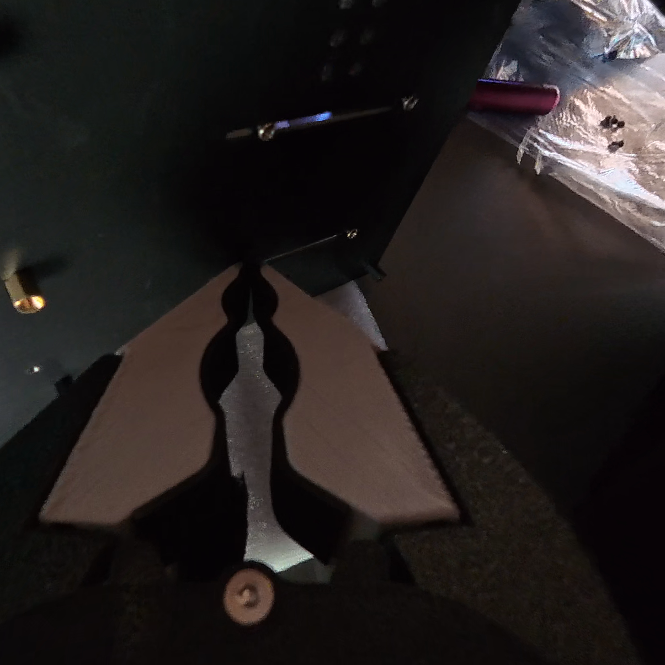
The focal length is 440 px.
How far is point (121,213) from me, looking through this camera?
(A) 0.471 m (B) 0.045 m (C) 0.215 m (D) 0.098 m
D
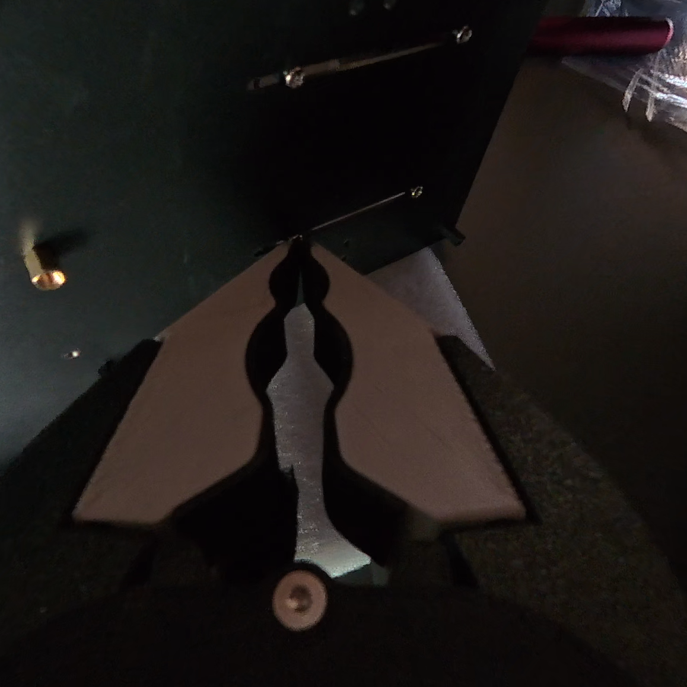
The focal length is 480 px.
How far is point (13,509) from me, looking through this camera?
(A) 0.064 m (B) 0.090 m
A
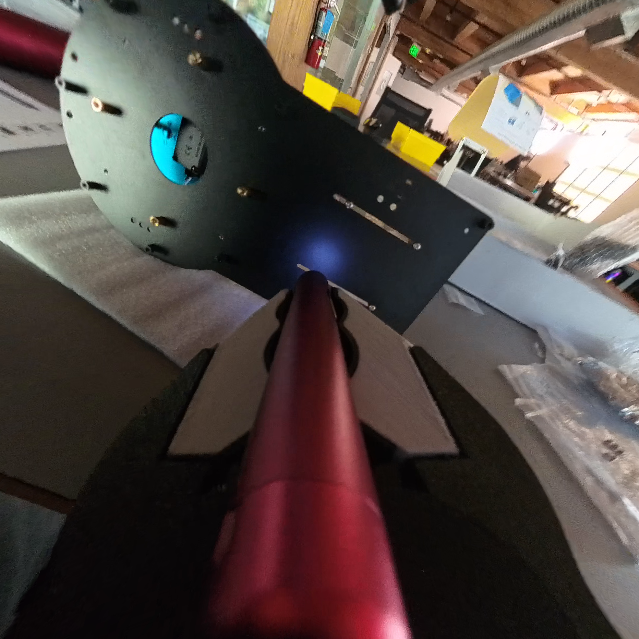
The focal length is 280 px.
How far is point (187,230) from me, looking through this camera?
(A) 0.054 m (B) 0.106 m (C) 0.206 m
C
